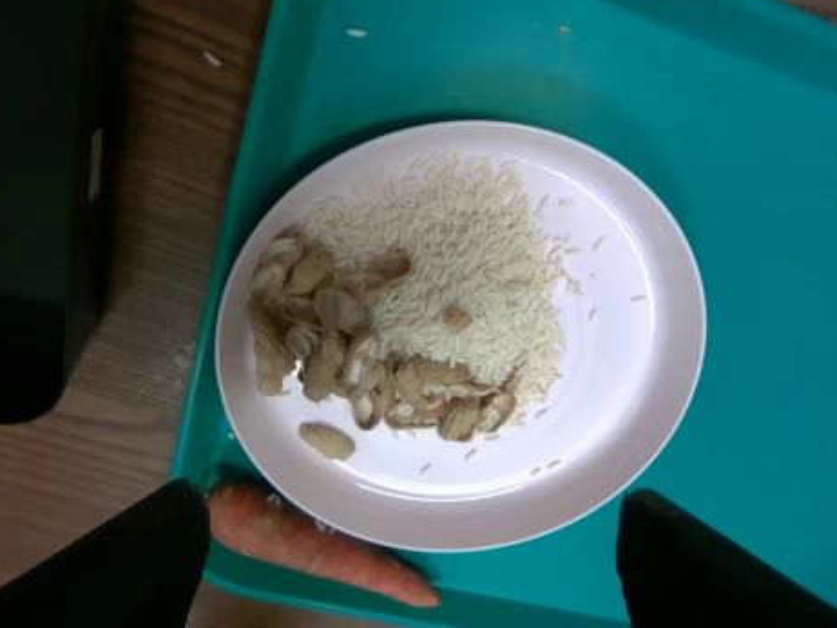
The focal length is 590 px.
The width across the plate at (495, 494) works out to 18.5 cm.
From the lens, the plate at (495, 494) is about 27.1 cm away.
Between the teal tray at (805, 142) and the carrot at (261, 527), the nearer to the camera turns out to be the teal tray.
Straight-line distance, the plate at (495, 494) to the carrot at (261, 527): 10.6 cm.
